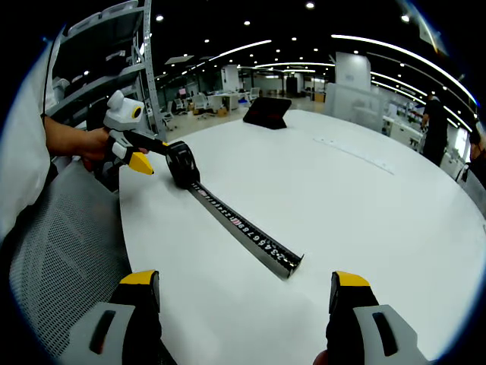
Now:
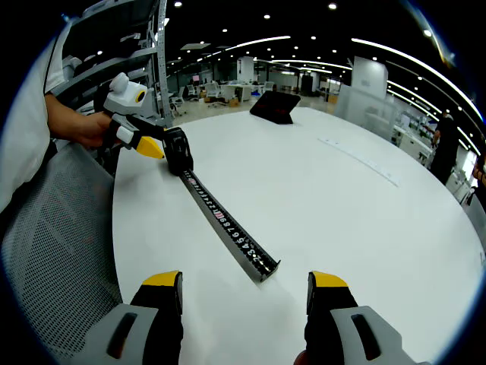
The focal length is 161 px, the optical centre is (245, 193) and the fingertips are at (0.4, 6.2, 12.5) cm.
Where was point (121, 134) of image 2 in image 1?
[116, 150]
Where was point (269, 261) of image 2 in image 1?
[293, 257]
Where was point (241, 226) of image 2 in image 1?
[261, 230]
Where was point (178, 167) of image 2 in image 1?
[185, 180]
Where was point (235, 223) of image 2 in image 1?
[254, 228]
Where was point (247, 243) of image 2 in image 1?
[269, 244]
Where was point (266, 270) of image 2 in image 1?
[291, 266]
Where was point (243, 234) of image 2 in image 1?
[263, 237]
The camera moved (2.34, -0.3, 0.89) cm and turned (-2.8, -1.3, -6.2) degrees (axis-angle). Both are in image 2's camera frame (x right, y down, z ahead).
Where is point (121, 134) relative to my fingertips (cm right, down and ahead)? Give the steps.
Match in image 1: (116, 150)
Lens distortion: too large to triangulate
Estimated depth ≈ 18.0 cm
Right of the camera ≈ -19.1 cm
Down from the camera ≈ -9.0 cm
Offset = (right, down, depth) - fingertips = (-19.1, -9.0, 18.0) - (0.4, 6.2, 12.5) = (-19.5, -15.2, 5.5) cm
Would the fingertips close on that exact spot? no
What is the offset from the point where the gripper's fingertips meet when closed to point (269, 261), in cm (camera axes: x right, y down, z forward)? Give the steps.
Match in image 1: (293, 257)
Lens distortion: too large to triangulate
Estimated depth ≈ 15.6 cm
Right of the camera ≈ 2.5 cm
Down from the camera ≈ 7.1 cm
Offset = (right, down, depth) - fingertips = (2.5, 7.1, 15.6) - (0.4, 6.2, 12.5) = (2.1, 0.9, 3.1) cm
Would the fingertips close on that exact spot? no
